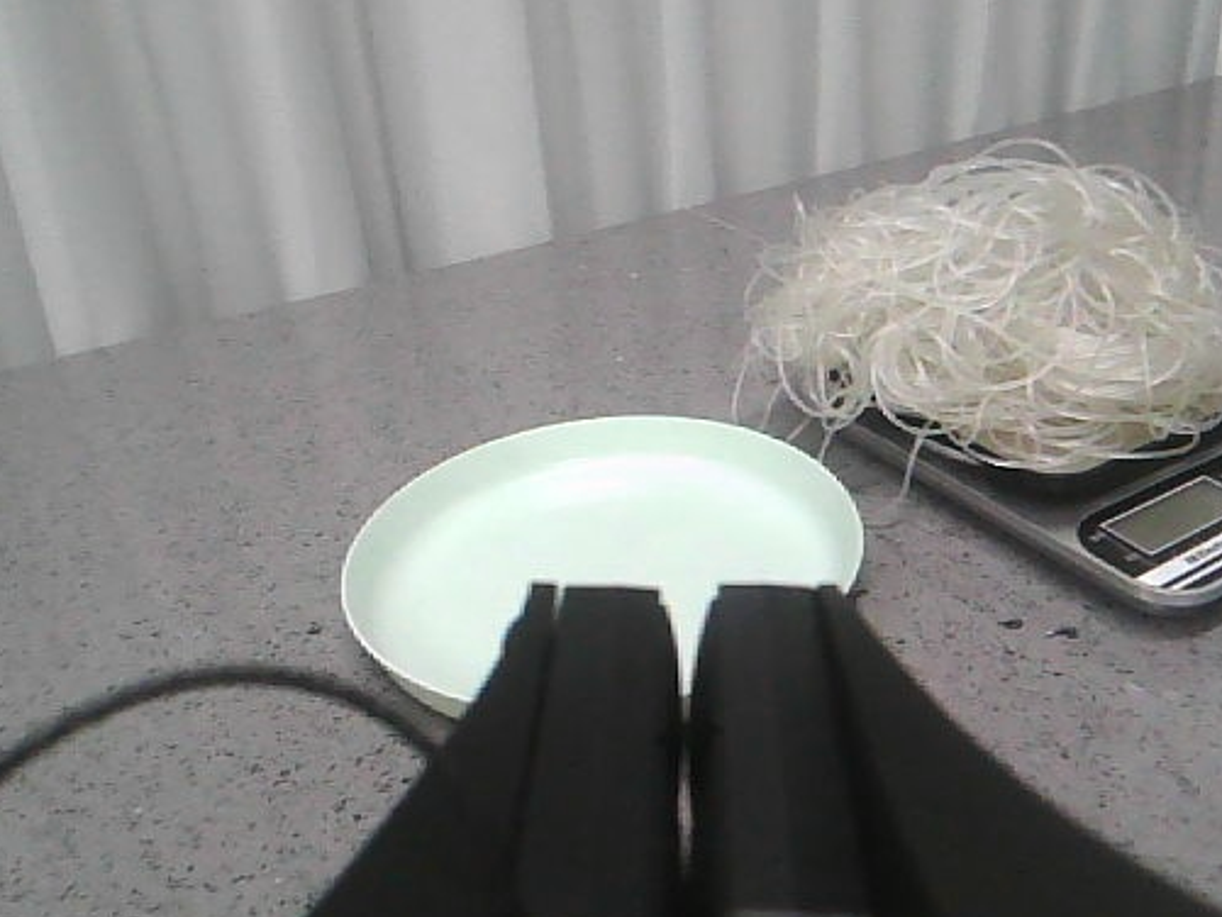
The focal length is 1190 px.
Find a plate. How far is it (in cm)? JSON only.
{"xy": [681, 506], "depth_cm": 48.0}
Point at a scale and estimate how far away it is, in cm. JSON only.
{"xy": [1176, 530], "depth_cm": 40.9}
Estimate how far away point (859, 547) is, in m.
0.416
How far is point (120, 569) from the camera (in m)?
0.481
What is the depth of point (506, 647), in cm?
10.2
